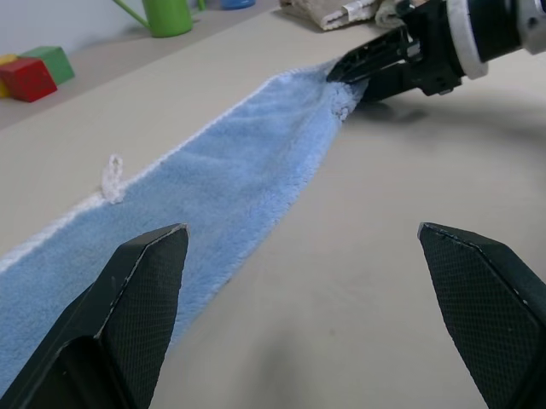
Input: Find the distance between the spot at (333, 313) and the spot at (249, 227). Report lengths in metres. A rough figure will do. Digits only.
Output: 0.07
Input: The spot at (130, 366) and the spot at (207, 287): distance (metres)? A rough figure will do. Digits only.
Output: 0.11
Input: Looking at this photo, what's the depth of the spot at (333, 313) (metres)? A rough figure will do. Digits only.
Output: 0.16
Input: What distance separates the spot at (316, 89) from the spot at (166, 21) (metres)? A rough figure will do. Digits only.
Output: 0.38
Input: Determine whether the spot at (130, 366) is positioned at a distance of less than 0.047 meters from the camera. Yes or no?
Output: no
Input: Of the spot at (249, 227) and the spot at (316, 89), which is a longer way from the camera?
Output: spot at (316, 89)
